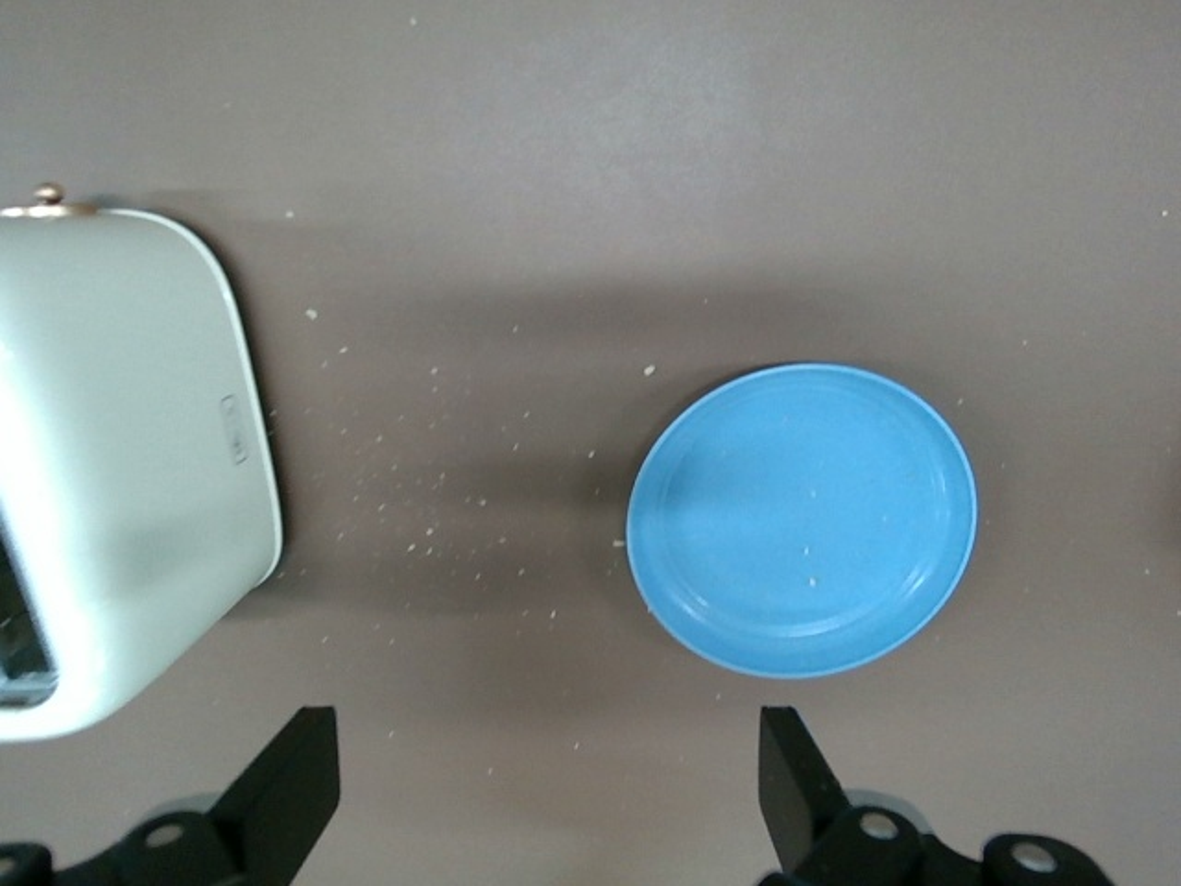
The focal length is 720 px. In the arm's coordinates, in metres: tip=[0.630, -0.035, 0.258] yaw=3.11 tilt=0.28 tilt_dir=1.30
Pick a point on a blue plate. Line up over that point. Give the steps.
Blue plate: at (801, 515)
Spot straight below the gripper: (609, 393)
Error right in the picture ≈ 0.114 m
Error up in the picture ≈ -0.071 m
Picture right, in the arm's axes = (cos(yaw), sin(yaw)) = (cos(3.11), sin(3.11)) = (-1.000, 0.032)
Picture up, in the arm's axes = (-sin(yaw), cos(yaw)) = (-0.032, -1.000)
Move = error right * picture right + error up * picture up = 0.114 * (-1.000, 0.032) + (-0.071) * (-0.032, -1.000) = (-0.112, 0.075) m
Target = tip + move = (0.630, -0.035) + (-0.112, 0.075) = (0.518, 0.040) m
Length of the move = sqrt((-0.112)^2 + 0.075^2) = 0.135 m
Lined up before moving (within 0.02 m)? 0.135 >= 0.02, so no
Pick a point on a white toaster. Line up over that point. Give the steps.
White toaster: at (141, 525)
Spot straight below the gripper: (609, 393)
Error right in the picture ≈ -0.204 m
Error up in the picture ≈ -0.024 m
Picture right, in the arm's axes = (cos(yaw), sin(yaw)) = (cos(3.11), sin(3.11)) = (-1.000, 0.032)
Picture up, in the arm's axes = (-sin(yaw), cos(yaw)) = (-0.032, -1.000)
Move = error right * picture right + error up * picture up = -0.204 * (-1.000, 0.032) + (-0.024) * (-0.032, -1.000) = (0.205, 0.017) m
Target = tip + move = (0.630, -0.035) + (0.205, 0.017) = (0.835, -0.018) m
Length of the move = sqrt(0.205^2 + 0.017^2) = 0.206 m
Lined up before moving (within 0.02 m)? 0.206 >= 0.02, so no
